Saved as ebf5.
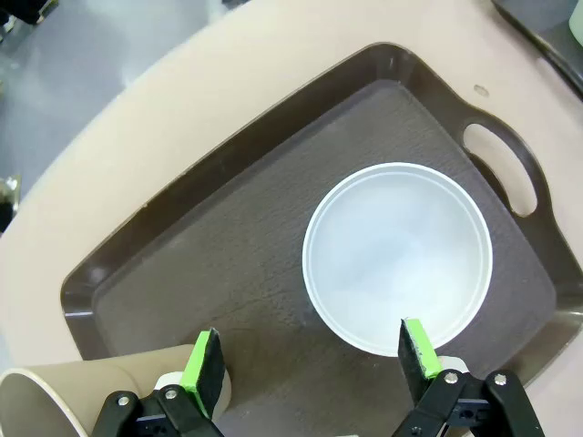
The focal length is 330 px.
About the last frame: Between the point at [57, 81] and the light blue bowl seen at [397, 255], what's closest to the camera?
the light blue bowl seen at [397, 255]
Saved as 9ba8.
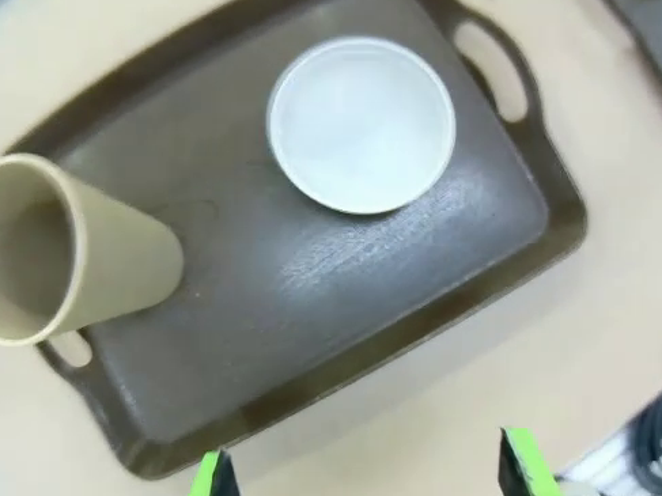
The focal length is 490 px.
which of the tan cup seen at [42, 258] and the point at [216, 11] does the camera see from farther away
the point at [216, 11]
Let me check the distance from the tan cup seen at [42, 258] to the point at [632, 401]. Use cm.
44.2 centimeters
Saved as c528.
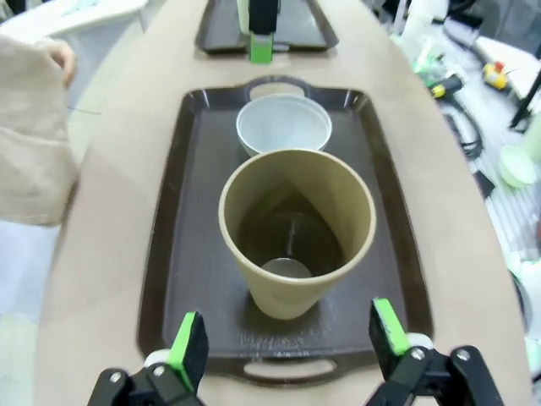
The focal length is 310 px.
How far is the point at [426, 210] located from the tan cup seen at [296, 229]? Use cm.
20.0 centimeters
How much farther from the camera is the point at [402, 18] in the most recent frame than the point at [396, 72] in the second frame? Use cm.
180.0 centimeters
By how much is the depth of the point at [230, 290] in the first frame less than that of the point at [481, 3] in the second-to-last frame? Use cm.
11.0 centimeters
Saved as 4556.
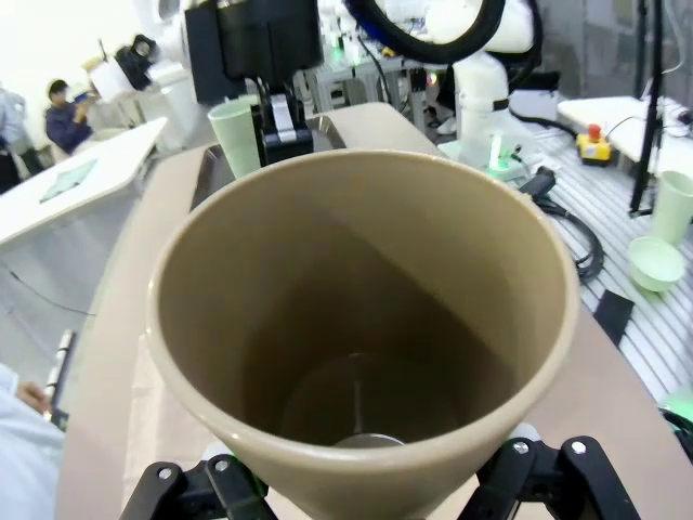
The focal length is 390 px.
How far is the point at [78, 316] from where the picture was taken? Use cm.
191.1 centimeters
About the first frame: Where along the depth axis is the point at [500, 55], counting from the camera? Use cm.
24.9 centimeters
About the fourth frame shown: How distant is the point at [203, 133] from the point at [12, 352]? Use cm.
300.1 centimeters
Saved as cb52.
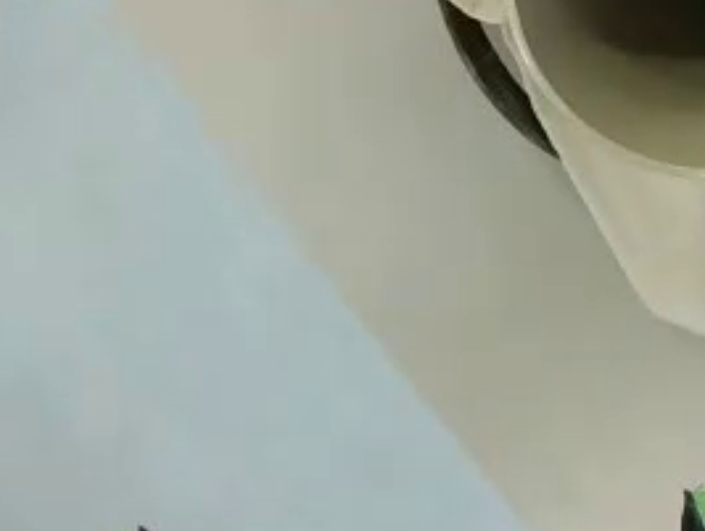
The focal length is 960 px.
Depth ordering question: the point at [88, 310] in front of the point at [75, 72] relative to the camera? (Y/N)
N
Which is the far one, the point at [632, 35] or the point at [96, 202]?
the point at [96, 202]
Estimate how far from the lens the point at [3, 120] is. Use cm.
178.8 centimeters
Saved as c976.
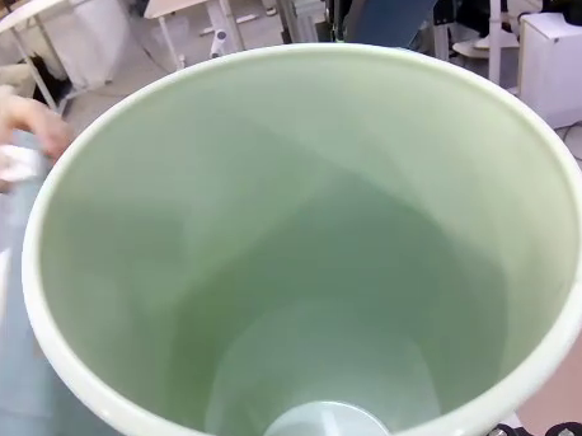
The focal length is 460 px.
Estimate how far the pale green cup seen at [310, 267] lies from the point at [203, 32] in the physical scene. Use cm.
380.9 centimeters
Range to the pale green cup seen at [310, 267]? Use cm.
13.9 centimeters
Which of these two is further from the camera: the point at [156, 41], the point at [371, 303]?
the point at [156, 41]
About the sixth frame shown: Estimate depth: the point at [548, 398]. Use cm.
35.3 centimeters
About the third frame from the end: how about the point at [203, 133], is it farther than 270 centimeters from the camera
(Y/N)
Y
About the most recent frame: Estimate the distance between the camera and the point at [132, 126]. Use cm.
9.9 centimeters
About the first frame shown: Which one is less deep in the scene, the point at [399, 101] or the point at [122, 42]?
the point at [399, 101]
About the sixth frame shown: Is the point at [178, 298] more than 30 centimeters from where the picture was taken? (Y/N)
N
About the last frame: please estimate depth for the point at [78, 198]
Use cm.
8.8 centimeters
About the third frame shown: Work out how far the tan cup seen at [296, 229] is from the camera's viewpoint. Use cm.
27.7 centimeters
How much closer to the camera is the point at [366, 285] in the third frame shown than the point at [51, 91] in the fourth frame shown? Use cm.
238.1 centimeters
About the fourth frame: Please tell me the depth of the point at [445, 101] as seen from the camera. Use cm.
282.9 centimeters
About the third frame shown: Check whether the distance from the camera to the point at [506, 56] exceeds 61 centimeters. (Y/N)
Y
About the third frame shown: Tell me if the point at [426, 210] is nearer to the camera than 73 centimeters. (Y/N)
Y
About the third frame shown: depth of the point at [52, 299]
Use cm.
28.7 centimeters
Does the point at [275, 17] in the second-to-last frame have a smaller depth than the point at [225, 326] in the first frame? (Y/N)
N
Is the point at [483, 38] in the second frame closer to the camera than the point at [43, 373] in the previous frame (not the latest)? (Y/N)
Y
